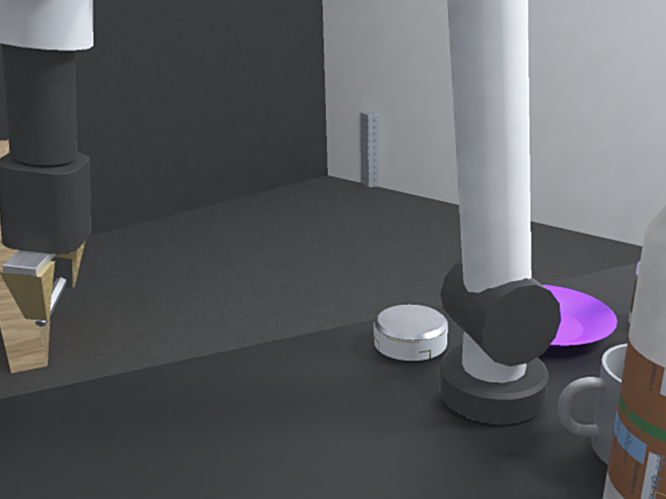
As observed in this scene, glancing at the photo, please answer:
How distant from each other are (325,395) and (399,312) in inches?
5.89

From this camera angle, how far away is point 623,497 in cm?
44.1

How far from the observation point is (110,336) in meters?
2.25

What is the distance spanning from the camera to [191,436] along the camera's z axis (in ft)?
1.95

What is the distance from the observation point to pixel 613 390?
51.1 cm

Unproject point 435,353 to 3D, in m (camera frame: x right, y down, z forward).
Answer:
(0.116, 0.118, 0.702)

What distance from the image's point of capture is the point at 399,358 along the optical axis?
69.9cm

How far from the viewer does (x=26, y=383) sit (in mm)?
1980

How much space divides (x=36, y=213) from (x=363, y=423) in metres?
0.34

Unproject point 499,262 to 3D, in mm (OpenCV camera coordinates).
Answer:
(148, 12, 550)

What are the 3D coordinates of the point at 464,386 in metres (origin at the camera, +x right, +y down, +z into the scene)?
(0.126, 0.131, 0.592)

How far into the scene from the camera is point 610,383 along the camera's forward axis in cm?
51.5

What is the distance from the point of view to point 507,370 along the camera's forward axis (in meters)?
0.59

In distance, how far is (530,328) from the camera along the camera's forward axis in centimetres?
56.4

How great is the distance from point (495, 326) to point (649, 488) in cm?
17.9

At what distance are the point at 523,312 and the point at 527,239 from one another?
6.6 cm
